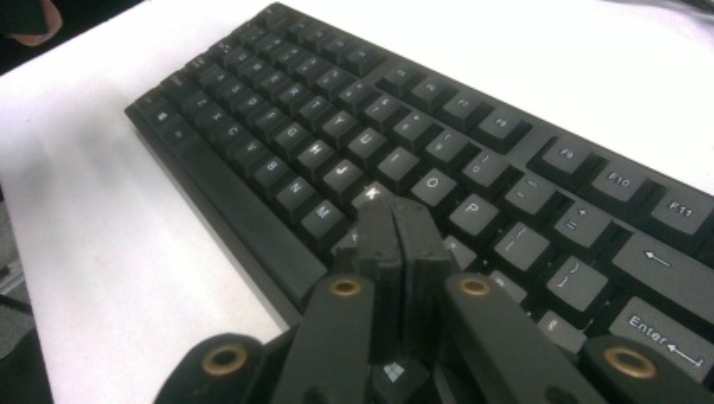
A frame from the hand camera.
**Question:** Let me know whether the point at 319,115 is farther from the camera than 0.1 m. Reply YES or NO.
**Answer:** YES

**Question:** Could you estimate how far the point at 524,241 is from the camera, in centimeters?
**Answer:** 12.1 cm

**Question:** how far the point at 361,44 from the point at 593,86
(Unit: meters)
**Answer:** 0.121 m

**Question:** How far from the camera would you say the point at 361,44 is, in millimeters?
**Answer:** 204 mm

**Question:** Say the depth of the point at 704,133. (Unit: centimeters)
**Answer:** 15.3 cm

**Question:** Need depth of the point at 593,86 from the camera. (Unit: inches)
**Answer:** 7.1 in

